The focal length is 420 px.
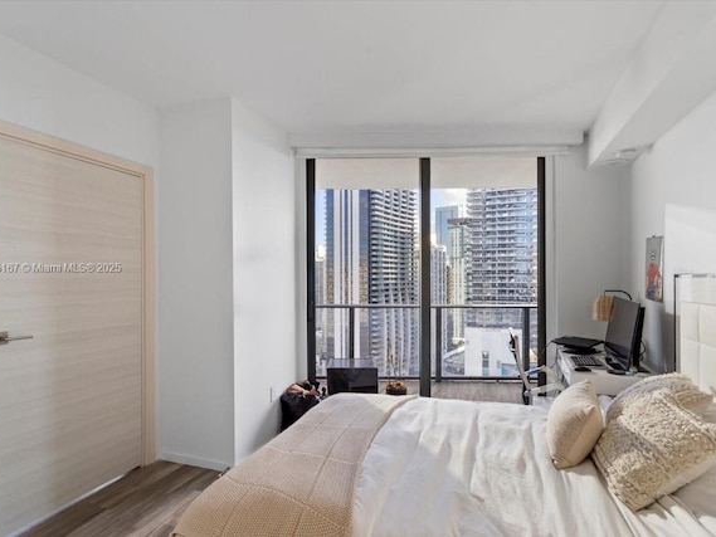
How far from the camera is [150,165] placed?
9.75 feet

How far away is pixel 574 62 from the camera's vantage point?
2350mm

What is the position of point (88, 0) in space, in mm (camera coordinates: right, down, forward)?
(-1177, -1173, 1857)

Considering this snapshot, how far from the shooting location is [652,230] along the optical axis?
2878mm

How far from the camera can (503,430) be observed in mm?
1882

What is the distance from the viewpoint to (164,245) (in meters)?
3.03

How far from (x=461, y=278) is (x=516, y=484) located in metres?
2.71

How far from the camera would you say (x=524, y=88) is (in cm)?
271

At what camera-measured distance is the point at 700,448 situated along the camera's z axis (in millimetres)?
1279

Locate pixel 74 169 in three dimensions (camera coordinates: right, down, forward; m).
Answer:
(-1.66, -0.58, 2.49)

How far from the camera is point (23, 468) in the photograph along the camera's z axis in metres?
2.20

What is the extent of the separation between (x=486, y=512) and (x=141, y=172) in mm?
2854

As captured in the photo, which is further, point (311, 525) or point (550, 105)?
point (550, 105)

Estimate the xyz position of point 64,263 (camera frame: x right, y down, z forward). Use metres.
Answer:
(-1.68, -0.03, 2.44)

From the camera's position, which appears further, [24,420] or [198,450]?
[198,450]

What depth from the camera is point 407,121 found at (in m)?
3.35

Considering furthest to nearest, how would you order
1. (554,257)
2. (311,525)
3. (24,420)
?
1. (554,257)
2. (24,420)
3. (311,525)

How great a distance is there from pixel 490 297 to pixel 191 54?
313 centimetres

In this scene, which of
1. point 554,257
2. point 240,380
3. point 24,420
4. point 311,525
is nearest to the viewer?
point 311,525

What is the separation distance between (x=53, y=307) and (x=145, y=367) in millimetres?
766

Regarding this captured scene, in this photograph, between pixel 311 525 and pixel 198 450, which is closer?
pixel 311 525

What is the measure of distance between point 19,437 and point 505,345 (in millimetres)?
3707

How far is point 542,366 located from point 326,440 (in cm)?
229
